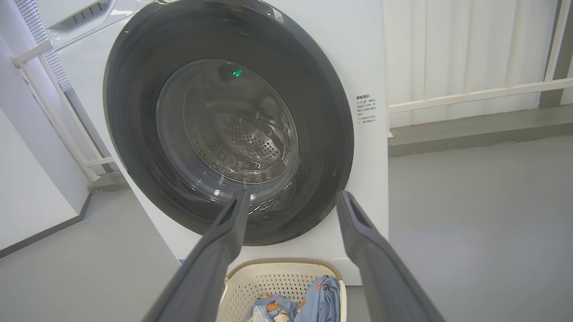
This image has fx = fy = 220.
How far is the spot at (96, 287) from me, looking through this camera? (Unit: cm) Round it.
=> 86 centimetres
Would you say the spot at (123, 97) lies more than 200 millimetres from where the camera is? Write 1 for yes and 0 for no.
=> 1
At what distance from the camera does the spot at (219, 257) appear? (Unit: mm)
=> 76 millimetres
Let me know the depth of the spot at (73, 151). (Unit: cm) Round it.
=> 163 centimetres
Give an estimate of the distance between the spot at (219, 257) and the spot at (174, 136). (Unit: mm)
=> 496 millimetres
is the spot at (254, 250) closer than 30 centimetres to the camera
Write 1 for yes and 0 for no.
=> 0
